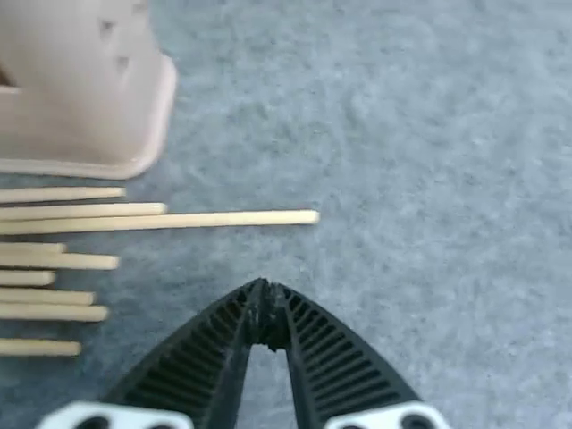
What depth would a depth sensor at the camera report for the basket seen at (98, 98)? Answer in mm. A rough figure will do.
roughly 139 millimeters

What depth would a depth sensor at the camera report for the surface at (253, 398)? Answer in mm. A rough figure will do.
roughly 148 millimeters

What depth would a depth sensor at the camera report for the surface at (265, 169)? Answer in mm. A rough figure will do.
roughly 184 millimeters

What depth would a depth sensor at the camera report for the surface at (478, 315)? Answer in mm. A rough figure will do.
roughly 163 millimeters

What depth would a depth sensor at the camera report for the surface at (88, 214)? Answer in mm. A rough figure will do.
roughly 168 millimeters

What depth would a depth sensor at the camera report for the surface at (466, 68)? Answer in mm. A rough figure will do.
roughly 214 millimeters

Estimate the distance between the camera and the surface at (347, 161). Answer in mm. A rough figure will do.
roughly 187 millimeters

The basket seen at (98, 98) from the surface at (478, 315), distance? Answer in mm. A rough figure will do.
roughly 164 millimeters

